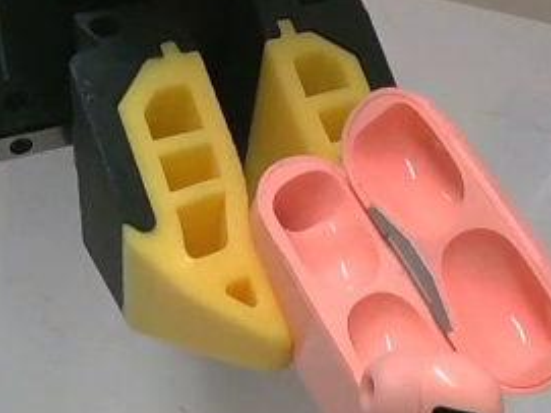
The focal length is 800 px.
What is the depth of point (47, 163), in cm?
39.7
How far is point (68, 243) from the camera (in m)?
0.362
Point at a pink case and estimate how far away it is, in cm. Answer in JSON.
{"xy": [401, 389], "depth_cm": 12.4}
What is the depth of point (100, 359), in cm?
32.1
